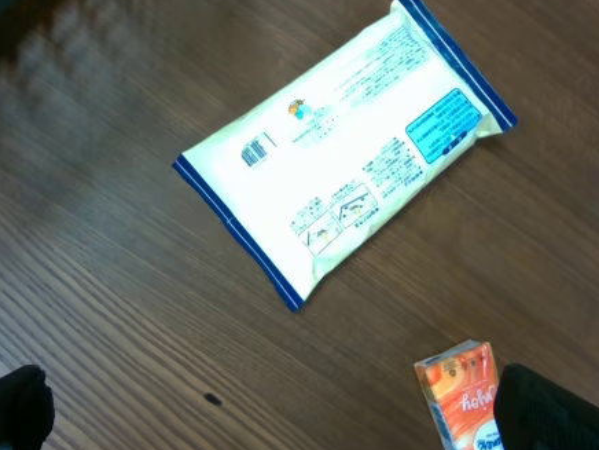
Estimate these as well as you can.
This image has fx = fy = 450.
Tell me if the spot at (498, 128) is farther away than the spot at (131, 266).
=> yes
Tell me if the spot at (547, 266) is farther away than the spot at (246, 419).
=> yes
Tell me if the spot at (562, 427) is farther away than the spot at (113, 113).
=> no
What's the distance from my viewpoint to the spot at (243, 88)? Roughly is fine.
=> about 352 mm
